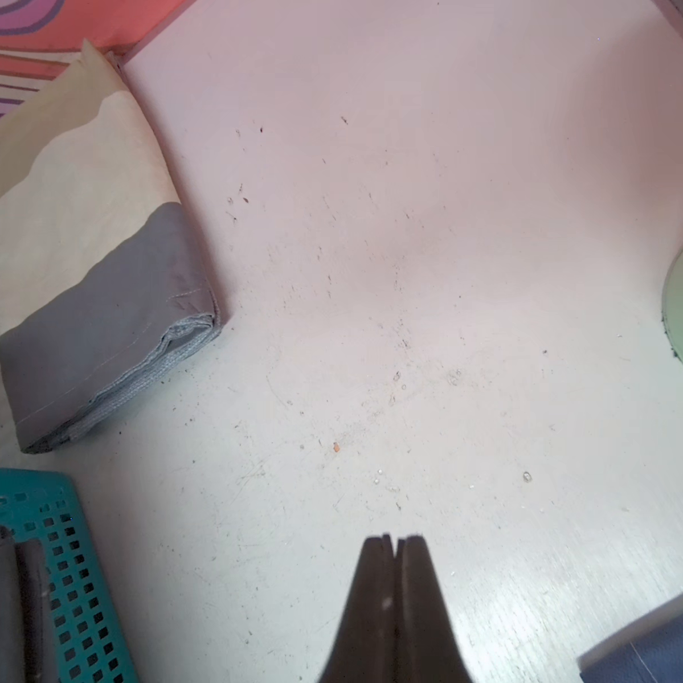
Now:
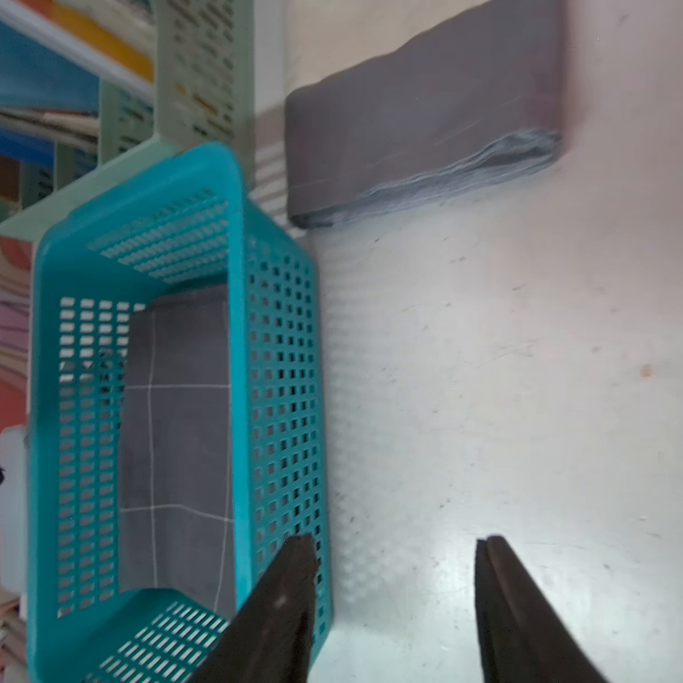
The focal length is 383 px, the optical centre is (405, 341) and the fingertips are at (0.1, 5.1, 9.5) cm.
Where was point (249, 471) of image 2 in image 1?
out of view
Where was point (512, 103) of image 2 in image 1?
[166, 304]
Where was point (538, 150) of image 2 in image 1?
[199, 328]
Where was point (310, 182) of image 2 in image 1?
[32, 413]
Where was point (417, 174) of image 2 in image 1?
[123, 372]
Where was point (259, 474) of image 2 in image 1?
out of view
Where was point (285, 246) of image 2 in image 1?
[14, 487]
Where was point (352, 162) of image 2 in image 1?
[69, 380]
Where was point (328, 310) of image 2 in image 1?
[97, 512]
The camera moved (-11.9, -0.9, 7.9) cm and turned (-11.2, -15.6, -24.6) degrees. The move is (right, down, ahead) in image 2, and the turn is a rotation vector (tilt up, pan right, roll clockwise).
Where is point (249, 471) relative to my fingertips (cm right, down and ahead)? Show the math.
Match in image 1: out of view, so can't triangulate
Estimated depth ≈ 21.4 cm
Right of the camera ≈ -8.7 cm
Down from the camera ≈ 6.8 cm
From the fingertips = (right, down, depth) - fingertips = (-8.7, 6.8, 21.4) - (0.1, 5.1, 9.5) = (-8.8, 1.7, 11.9) cm
Would the fingertips close on that exact spot? no
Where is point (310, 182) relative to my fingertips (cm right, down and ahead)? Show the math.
Match in image 1: (32, 413)
Lens distortion: small
Corrected for the turn = (32, 413) rotated by (11.2, 15.6, 24.6) degrees = (207, 219)
Parallax in x = 207 - 310 = -103 px
Pixels from centre = 207 - 405 = -198 px
Depth = (focal length · move right - pixels from centre · move ahead) / parallax = (383 · (-11.9) - (-198) · 7.9) / (-103) = (-4557.7 - (-1564.2)) / (-103) = -2993.5 / (-103) = 29.1 cm
Right of the camera ≈ -7.2 cm
Down from the camera ≈ -11.2 cm
From the fingertips = (right, down, depth) - fingertips = (-7.2, -11.2, 29.1) - (0.1, 5.1, 9.5) = (-7.3, -16.3, 19.6) cm
Would the fingertips close on that exact spot? no
